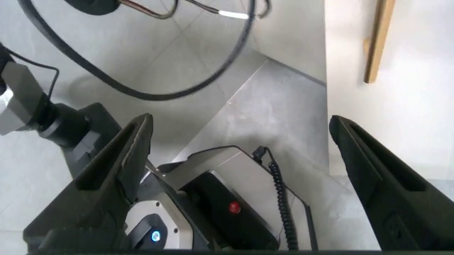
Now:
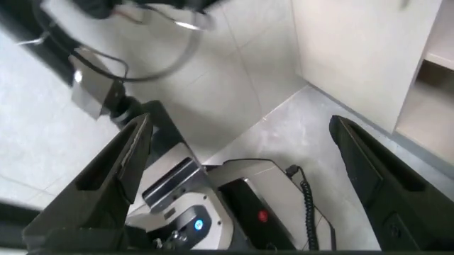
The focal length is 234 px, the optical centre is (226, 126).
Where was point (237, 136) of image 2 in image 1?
[203, 125]
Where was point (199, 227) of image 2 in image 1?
[157, 238]
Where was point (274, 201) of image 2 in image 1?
[245, 189]
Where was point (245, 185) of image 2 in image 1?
[212, 177]
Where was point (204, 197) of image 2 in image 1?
[157, 204]
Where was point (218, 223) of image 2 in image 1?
[175, 231]
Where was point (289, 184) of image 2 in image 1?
[258, 168]
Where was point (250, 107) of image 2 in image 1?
[209, 93]
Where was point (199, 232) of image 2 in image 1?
[158, 243]
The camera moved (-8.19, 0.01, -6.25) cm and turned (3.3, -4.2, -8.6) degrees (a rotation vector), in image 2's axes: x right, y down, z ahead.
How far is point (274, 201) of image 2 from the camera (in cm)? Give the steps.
Same point in image 1: (245, 189)
Lens distortion: small
Corrected for the turn = (245, 189) rotated by (-3.3, 4.2, 8.6) degrees = (252, 208)
Shift in x = 252 - 274 = -22 px
Pixels from centre = 252 - 226 = 26 px
Depth = (focal length * move right - pixels from centre * move ahead) / shift = (234 * (-8.19) - 26 * (-6.25)) / (-22) = (-1916.46 - (-162.5)) / (-22) = -1753.96 / (-22) = 79.7 cm
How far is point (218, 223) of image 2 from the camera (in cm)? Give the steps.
Same point in image 1: (175, 231)
Lens distortion: small
Corrected for the turn = (175, 231) rotated by (-3.3, 4.2, 8.6) degrees = (175, 238)
Shift in x = 175 - 218 = -43 px
Pixels from centre = 175 - 226 = -51 px
Depth = (focal length * move right - pixels from centre * move ahead) / shift = (234 * (-8.19) - (-51) * (-6.25)) / (-43) = (-1916.46 - 318.75) / (-43) = -2235.21 / (-43) = 52.0 cm
